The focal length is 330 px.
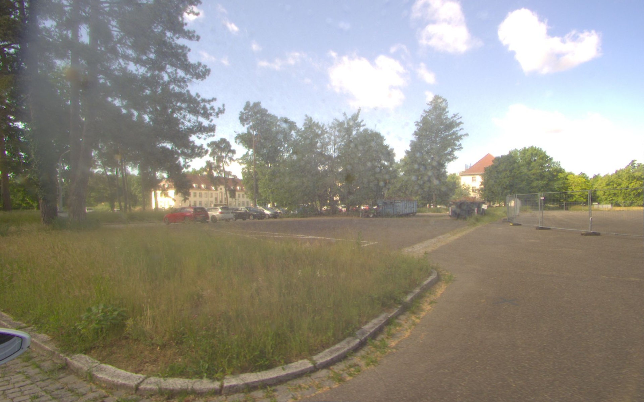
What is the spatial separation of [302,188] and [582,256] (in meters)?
26.8

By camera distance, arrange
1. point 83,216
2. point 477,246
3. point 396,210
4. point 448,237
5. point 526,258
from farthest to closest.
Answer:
point 396,210 → point 83,216 → point 448,237 → point 477,246 → point 526,258

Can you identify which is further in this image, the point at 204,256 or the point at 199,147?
the point at 199,147

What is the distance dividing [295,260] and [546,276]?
208 inches

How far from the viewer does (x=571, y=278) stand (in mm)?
6653

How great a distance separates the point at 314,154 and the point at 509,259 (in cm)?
2768

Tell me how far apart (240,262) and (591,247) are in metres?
11.8

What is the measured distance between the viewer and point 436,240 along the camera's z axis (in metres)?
14.7

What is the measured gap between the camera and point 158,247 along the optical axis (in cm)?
662

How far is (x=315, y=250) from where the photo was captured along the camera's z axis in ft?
22.8

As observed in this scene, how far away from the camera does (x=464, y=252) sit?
10563 mm

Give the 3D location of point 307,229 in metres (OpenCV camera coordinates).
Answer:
(-0.82, 1.15, 17.68)

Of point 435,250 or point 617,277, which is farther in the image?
point 435,250

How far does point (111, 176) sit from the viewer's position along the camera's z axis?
79.0 metres

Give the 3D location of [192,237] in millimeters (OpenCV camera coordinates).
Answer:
(-2838, 634, 7205)

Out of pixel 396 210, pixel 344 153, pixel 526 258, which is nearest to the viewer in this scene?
pixel 526 258

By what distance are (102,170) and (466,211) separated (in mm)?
83323

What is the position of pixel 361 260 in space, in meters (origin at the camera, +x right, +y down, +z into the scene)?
(0.78, 1.03, 6.54)

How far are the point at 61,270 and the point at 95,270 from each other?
17.6 inches

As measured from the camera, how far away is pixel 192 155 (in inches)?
889

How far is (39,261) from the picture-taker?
522 cm

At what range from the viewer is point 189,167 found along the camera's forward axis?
2339cm
